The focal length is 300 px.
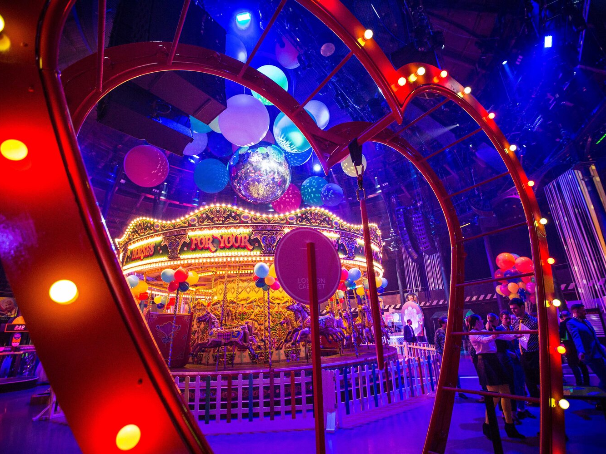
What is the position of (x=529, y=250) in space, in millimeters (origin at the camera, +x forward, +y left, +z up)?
(16413, -12410, -1282)

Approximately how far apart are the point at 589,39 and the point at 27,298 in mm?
10596

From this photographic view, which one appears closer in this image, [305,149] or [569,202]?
[305,149]

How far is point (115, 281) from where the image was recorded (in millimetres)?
637

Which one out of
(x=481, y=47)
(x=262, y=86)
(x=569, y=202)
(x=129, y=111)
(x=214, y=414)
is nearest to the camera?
(x=262, y=86)

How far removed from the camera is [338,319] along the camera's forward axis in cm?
911

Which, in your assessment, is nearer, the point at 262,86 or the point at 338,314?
the point at 262,86

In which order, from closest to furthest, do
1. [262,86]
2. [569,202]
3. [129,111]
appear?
[262,86] < [129,111] < [569,202]

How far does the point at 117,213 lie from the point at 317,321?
1864 centimetres

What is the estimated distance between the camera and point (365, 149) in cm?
1380

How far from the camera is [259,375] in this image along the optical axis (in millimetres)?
6017

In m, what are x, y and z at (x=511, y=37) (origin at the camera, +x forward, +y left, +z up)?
(7.86, -5.46, 4.96)

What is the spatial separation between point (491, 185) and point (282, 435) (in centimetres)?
1338

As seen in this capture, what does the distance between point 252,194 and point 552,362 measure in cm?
561

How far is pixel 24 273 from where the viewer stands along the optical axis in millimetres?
583

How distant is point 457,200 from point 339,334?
28.3 ft

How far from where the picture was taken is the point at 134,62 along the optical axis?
152 cm

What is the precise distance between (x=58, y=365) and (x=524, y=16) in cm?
996

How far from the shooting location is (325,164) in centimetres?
224

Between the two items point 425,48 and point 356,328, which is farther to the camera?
point 356,328

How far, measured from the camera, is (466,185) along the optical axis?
11913mm

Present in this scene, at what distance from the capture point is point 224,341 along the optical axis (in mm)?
7890

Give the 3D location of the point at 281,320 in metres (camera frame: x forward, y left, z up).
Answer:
(9.45, 0.68, -2.93)
